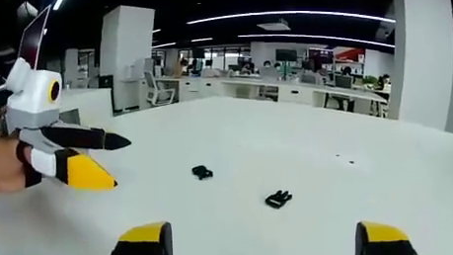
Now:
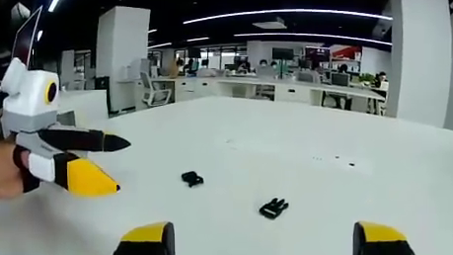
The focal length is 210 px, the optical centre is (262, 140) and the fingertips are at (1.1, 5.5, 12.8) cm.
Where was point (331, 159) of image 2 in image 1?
[332, 157]
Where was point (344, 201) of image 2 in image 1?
[345, 198]
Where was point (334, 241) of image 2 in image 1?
[335, 237]
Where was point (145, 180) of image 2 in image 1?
[148, 176]
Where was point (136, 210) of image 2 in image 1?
[136, 206]
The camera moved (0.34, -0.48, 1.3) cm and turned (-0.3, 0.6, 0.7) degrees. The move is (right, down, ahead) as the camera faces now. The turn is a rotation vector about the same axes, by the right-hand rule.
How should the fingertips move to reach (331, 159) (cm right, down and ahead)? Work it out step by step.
In image 1: (332, 157)
Lens distortion: small
With the camera's turn undone = (332, 157) rotated by (0.3, -0.6, -0.7) degrees = (330, 155)
Parallax in y = 155 - 159 = -4 px, too small to triangulate
Depth by eye ~ 35.3 cm
Right of the camera ~ 11.9 cm
Down from the camera ~ 3.4 cm
Offset = (right, down, depth) - fingertips = (11.9, 3.4, 35.3) - (1.1, 5.5, 12.8) = (10.8, -2.1, 22.5) cm
Between the fingers? no
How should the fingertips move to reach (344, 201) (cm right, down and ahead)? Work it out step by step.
In image 1: (345, 198)
Lens distortion: small
With the camera's turn undone = (345, 198) rotated by (0.3, -0.6, -0.7) degrees = (343, 196)
Parallax in y = 196 - 201 = -5 px, too small to triangulate
Depth by eye ~ 24.5 cm
Right of the camera ~ 10.4 cm
Down from the camera ~ 7.7 cm
Offset = (right, down, depth) - fingertips = (10.4, 7.7, 24.5) - (1.1, 5.5, 12.8) = (9.3, 2.2, 11.7) cm
Between the fingers? no
